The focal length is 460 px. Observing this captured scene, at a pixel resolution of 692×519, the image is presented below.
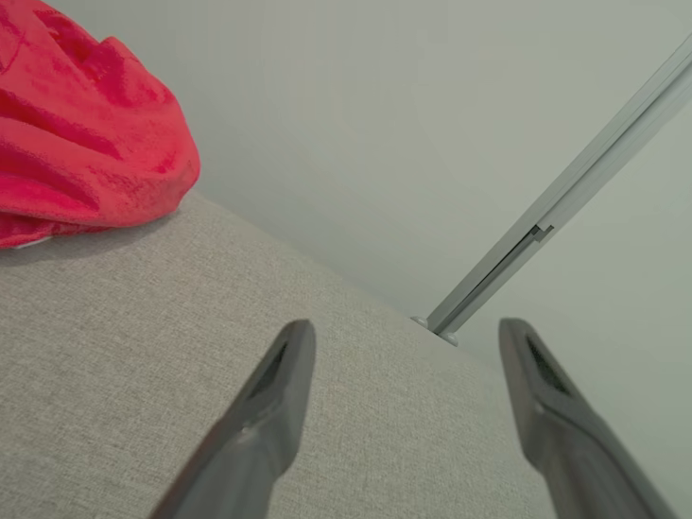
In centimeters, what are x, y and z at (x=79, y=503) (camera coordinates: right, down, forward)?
(-10.4, 9.6, 18.8)

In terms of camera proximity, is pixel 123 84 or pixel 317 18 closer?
pixel 123 84

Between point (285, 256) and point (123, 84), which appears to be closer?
point (123, 84)

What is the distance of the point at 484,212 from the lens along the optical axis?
2.378ft

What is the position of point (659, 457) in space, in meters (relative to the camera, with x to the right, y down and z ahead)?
(0.703, 0.444, 0.915)

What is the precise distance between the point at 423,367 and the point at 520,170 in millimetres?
409

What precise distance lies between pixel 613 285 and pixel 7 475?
2.730ft

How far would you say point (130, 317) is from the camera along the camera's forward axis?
27.4cm

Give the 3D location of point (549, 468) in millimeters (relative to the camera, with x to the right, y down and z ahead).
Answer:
(33, 34, 69)

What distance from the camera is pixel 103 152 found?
1.010 feet

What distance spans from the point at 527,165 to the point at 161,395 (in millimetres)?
612

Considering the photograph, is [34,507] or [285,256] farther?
[285,256]

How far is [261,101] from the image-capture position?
0.683 meters

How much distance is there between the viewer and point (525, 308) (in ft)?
2.624

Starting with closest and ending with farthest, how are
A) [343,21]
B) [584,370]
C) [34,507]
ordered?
1. [34,507]
2. [343,21]
3. [584,370]

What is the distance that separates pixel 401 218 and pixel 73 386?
1.877 feet

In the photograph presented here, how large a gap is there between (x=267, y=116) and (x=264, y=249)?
321 millimetres

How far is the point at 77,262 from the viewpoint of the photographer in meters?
0.286

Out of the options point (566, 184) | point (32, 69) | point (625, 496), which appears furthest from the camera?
point (566, 184)

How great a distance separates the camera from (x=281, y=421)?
82 mm

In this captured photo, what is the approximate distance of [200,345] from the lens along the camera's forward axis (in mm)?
285

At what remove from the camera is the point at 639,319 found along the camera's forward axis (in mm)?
782
